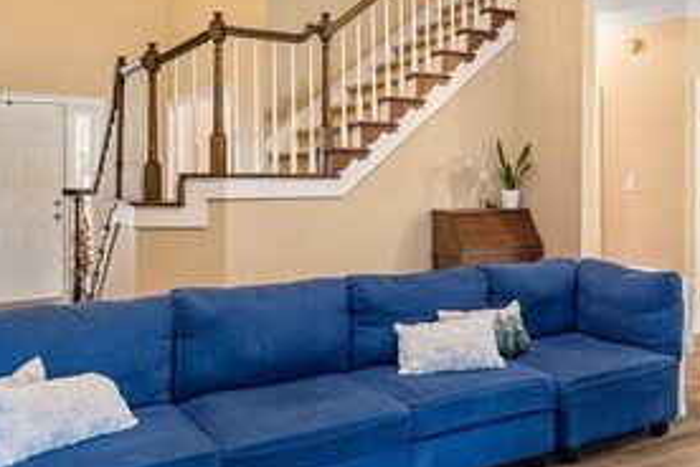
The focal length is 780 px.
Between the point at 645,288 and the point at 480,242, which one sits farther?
the point at 480,242

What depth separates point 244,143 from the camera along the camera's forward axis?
21.6ft

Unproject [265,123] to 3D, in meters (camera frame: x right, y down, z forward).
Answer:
(-0.65, -0.93, 6.70)

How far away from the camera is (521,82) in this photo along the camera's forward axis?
6.00 m

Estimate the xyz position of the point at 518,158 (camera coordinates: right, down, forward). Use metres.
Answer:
(1.34, -0.59, 5.97)

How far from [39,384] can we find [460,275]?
198cm

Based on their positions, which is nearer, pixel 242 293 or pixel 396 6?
pixel 242 293

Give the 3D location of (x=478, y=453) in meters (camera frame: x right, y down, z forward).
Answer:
(0.58, 0.96, 3.41)

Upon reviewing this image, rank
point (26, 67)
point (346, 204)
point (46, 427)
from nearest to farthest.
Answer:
1. point (46, 427)
2. point (346, 204)
3. point (26, 67)

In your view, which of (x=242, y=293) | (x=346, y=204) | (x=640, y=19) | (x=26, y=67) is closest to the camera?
(x=242, y=293)

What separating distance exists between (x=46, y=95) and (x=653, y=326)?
22.4 feet

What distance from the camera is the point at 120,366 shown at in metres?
3.29

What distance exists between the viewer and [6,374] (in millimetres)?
3086

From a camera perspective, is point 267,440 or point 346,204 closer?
point 267,440

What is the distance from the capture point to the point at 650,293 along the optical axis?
390 centimetres

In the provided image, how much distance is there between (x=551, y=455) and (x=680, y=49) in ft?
13.1

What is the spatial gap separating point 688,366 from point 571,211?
138cm

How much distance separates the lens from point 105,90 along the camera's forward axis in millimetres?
8910

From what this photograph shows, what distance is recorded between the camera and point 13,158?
8.50m

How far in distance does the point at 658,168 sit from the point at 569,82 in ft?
4.84

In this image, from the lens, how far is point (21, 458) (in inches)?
110

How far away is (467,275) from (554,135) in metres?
2.08

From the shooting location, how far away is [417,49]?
21.1 ft
